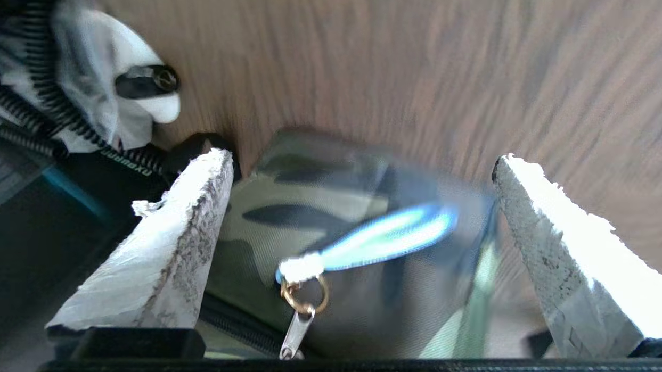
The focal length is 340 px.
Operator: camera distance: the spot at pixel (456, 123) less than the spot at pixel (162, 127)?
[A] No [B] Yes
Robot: [B] Yes
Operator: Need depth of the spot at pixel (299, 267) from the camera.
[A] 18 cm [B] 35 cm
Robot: [A] 18 cm
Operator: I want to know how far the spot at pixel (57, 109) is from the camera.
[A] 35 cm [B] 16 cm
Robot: [A] 35 cm
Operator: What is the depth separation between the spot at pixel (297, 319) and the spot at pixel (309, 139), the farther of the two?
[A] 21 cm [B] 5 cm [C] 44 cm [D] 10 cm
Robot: [D] 10 cm
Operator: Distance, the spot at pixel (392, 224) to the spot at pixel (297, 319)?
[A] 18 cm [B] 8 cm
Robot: [B] 8 cm
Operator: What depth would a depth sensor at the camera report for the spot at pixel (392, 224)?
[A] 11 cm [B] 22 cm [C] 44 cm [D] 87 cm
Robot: [B] 22 cm
